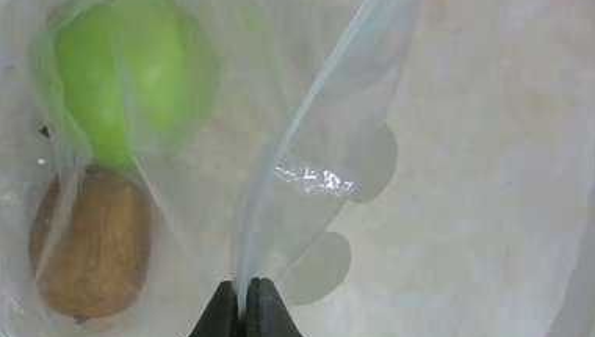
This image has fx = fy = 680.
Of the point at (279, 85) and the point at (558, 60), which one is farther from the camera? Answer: point at (558, 60)
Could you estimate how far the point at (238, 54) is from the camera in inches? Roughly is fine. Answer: 13
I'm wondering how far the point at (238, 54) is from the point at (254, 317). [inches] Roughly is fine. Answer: 9
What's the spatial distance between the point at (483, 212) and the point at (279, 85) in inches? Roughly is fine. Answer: 5
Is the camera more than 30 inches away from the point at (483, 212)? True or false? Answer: False
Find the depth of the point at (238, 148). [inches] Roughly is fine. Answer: 13
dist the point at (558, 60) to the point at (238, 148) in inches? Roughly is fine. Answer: 8
